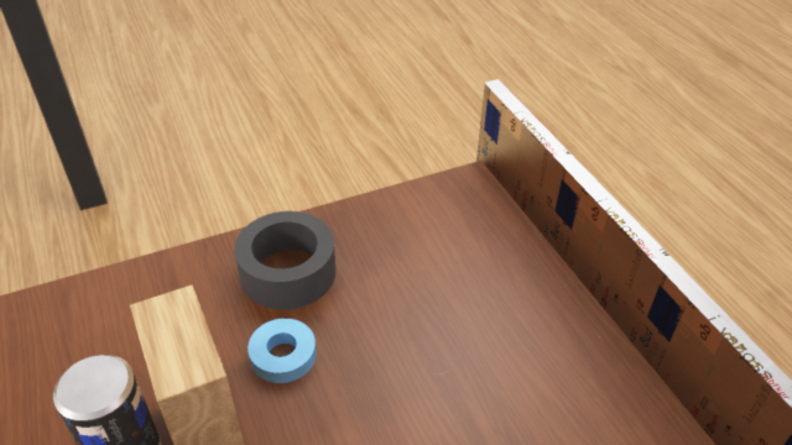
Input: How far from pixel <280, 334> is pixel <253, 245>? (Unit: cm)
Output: ~12.0cm
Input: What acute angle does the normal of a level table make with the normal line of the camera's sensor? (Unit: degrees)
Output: ~46°
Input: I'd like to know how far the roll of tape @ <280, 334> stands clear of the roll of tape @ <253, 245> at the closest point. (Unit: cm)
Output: ~2.8cm
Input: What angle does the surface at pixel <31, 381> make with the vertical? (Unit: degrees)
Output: ~90°
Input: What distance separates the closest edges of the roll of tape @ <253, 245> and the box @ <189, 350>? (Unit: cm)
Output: ~10.3cm
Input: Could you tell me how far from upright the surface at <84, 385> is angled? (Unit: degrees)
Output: ~90°
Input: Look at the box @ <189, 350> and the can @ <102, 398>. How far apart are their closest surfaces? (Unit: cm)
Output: ~1.4cm
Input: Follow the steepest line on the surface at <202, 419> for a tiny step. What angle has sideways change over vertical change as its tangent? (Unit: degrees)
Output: ~0°
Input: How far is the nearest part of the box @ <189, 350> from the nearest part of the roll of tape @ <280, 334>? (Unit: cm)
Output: ~3.6cm
